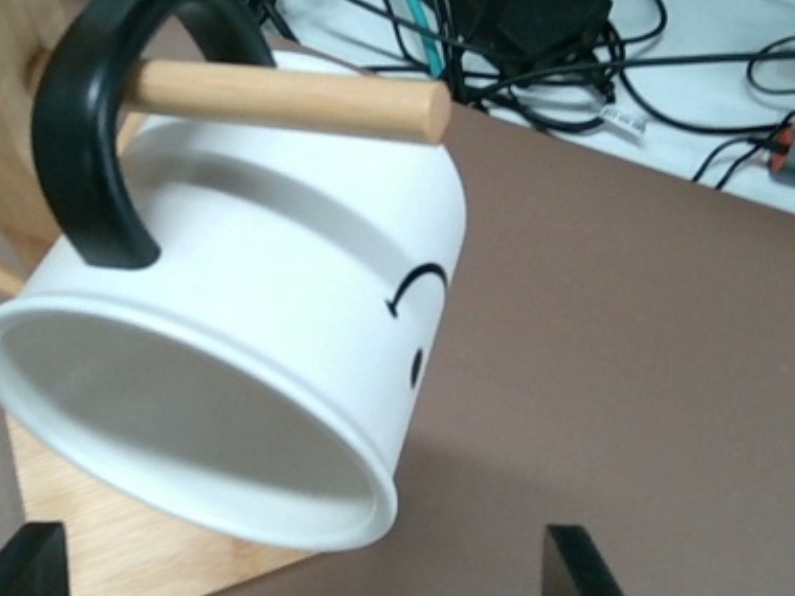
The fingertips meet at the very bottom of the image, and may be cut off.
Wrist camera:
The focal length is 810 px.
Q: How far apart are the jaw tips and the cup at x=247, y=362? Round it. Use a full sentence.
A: Right now, the cup at x=247, y=362 is 0.05 m from the gripper tips.
